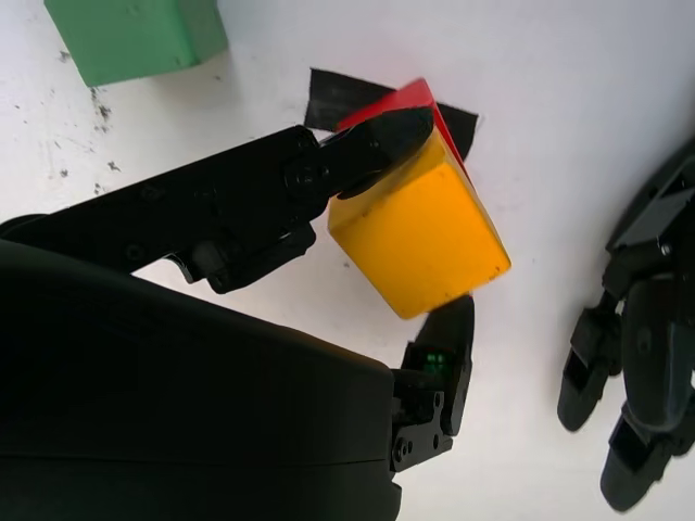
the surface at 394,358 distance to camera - 31 centimetres.
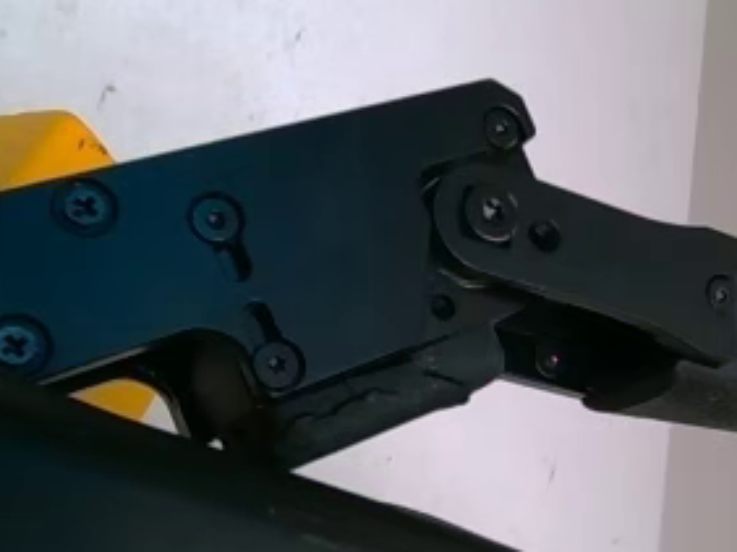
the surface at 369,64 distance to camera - 36 centimetres.
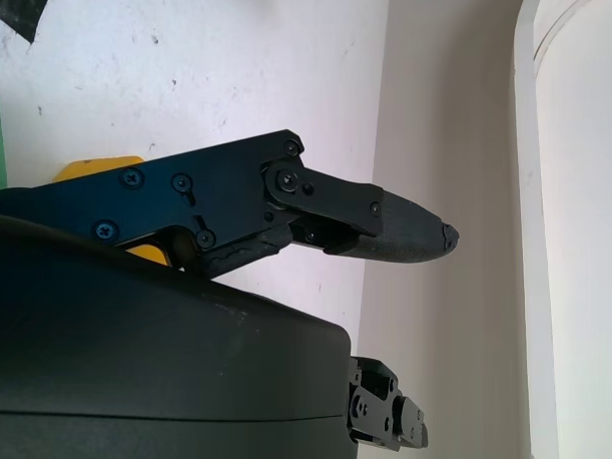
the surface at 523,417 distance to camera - 54 centimetres.
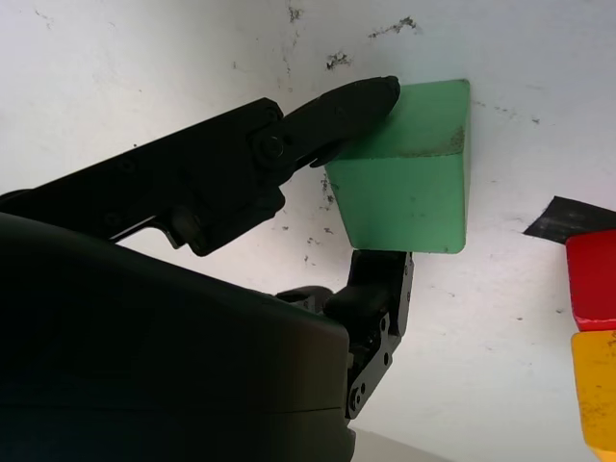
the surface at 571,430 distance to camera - 36 centimetres.
